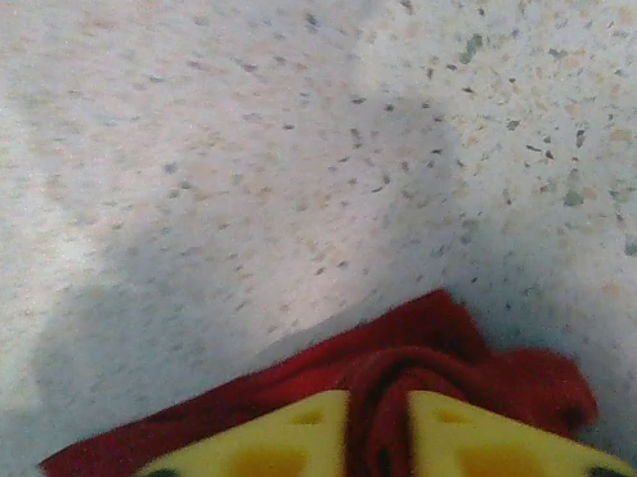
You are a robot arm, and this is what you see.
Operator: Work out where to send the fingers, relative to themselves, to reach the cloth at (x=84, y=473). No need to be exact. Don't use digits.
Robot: twelve centimetres left, eleven centimetres down, seven centimetres forward
